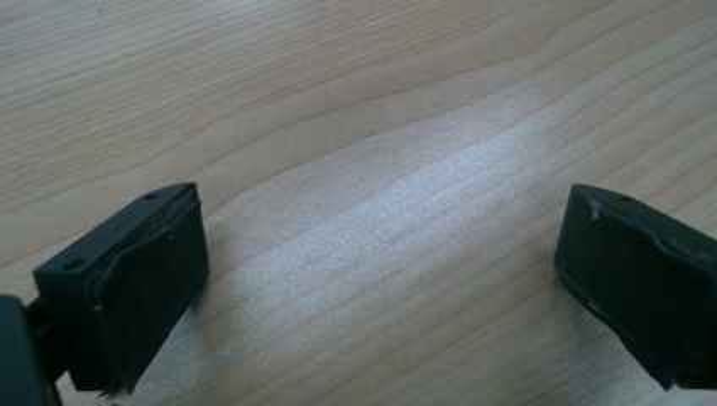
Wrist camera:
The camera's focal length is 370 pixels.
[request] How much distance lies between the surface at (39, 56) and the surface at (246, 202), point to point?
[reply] The segment joining the surface at (39, 56) and the surface at (246, 202) has a length of 114 mm.
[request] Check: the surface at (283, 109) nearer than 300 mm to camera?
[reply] Yes
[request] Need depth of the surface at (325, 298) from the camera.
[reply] Along the camera's viewing axis, the surface at (325, 298) is 123 mm out.
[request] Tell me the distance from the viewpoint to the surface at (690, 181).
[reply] Measured from the camera, the surface at (690, 181) is 138 mm away.
